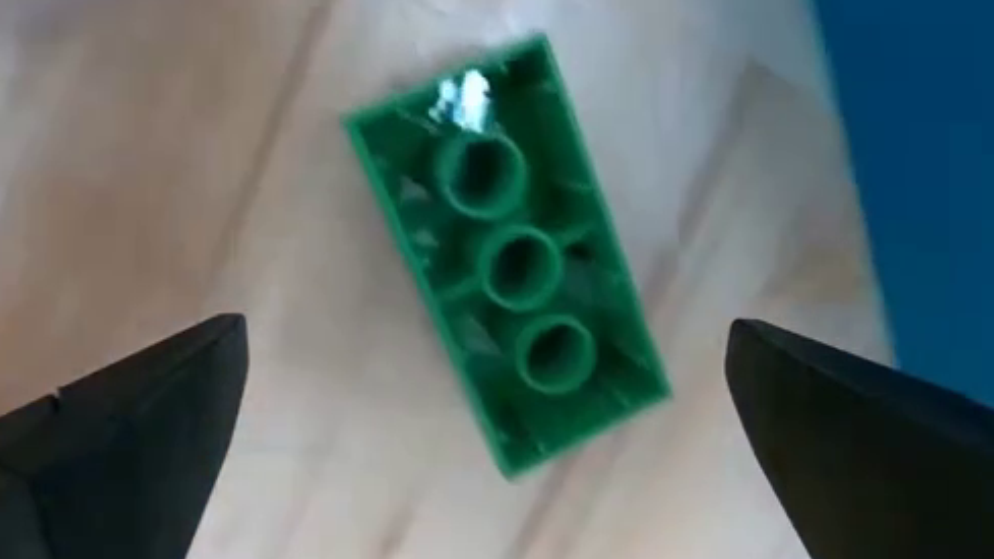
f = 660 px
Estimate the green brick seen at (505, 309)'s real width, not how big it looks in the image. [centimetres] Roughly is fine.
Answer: 3 centimetres
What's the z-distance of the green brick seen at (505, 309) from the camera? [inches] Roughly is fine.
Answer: 4 inches
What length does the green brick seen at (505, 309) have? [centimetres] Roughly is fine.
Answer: 6 centimetres
